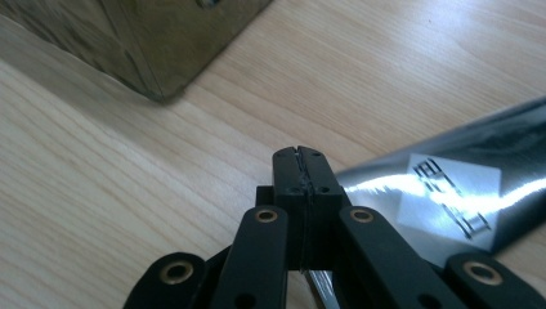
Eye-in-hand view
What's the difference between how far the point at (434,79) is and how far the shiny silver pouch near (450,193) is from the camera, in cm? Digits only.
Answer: 3.6
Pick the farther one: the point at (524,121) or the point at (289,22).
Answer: point at (289,22)
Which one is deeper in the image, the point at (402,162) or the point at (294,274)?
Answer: point at (402,162)
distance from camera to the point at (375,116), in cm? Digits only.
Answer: 13.7
